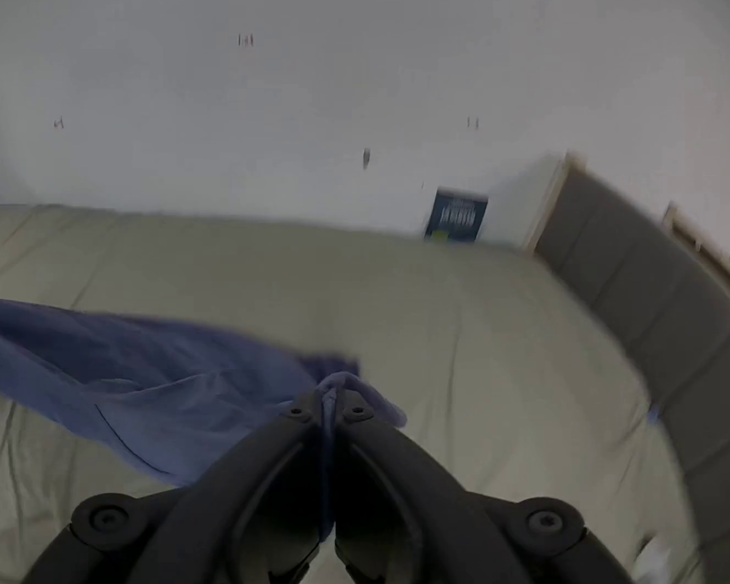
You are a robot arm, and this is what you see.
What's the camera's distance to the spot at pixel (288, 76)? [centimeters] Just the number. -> 61.1
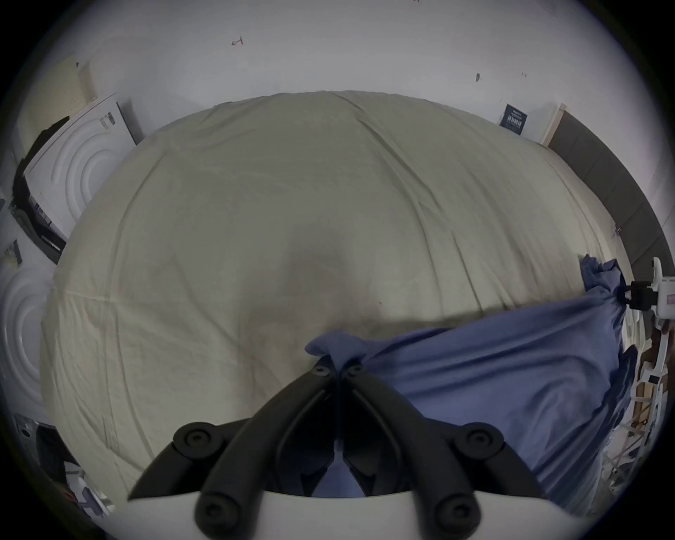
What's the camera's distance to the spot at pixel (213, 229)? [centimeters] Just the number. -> 17.8
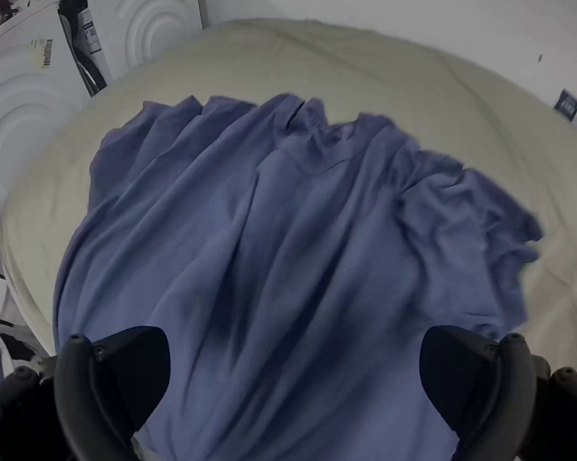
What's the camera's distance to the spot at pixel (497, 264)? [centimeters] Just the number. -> 14.1
